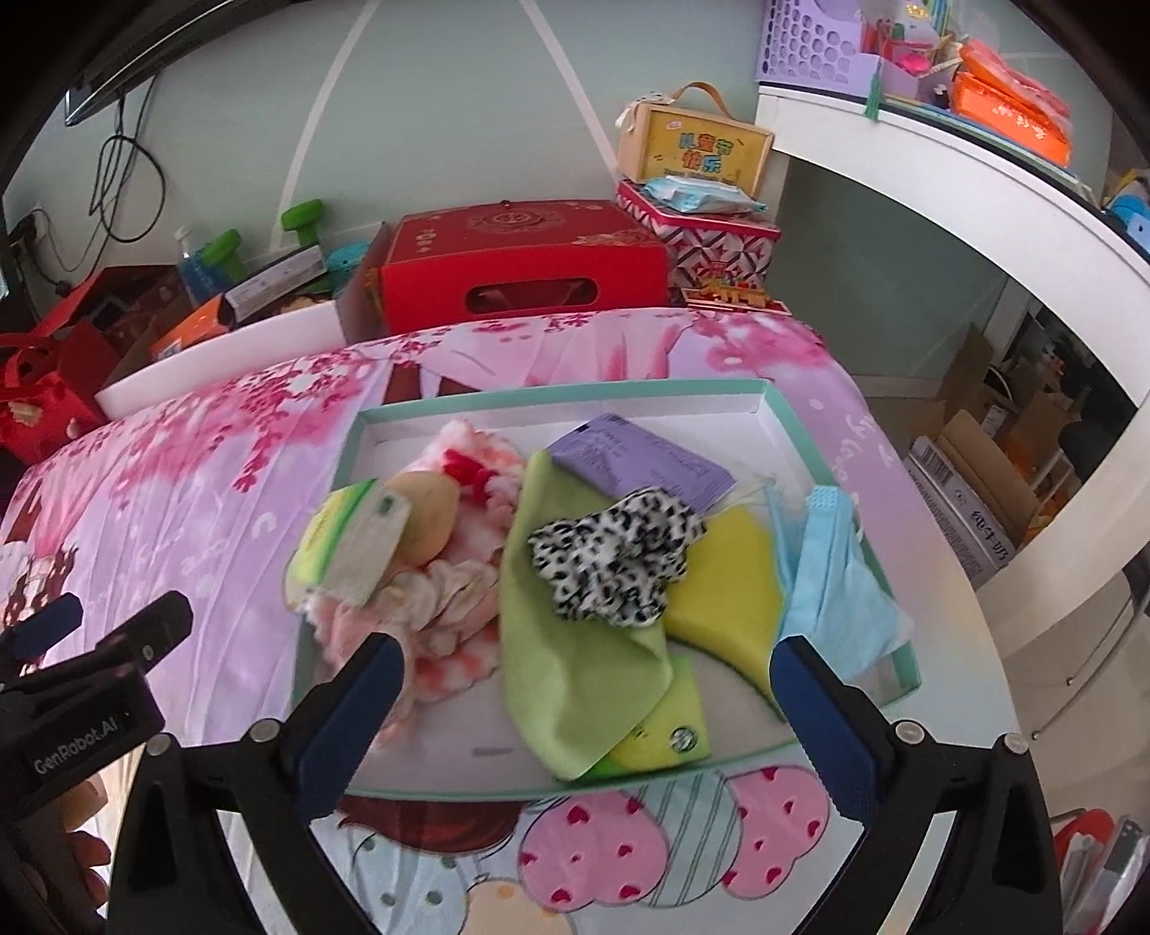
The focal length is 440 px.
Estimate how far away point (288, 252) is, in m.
0.512
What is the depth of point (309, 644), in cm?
17.7
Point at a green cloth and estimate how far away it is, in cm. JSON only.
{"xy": [567, 647], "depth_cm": 17.5}
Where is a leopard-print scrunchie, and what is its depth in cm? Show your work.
Position in the image: (617, 562)
Edge pixels: (553, 592), (704, 534)
Size in pixels = √((704 − 553)² + (592 − 534)²) = 162 px
Real size ≈ 6.6 cm
Depth = focal length × real size / size in pixels = 440 × 6.6 / 162 = 17.9 cm
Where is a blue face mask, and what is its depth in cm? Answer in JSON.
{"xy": [826, 583], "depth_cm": 15.4}
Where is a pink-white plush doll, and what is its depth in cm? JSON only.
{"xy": [481, 528], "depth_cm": 21.4}
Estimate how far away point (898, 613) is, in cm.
15.6
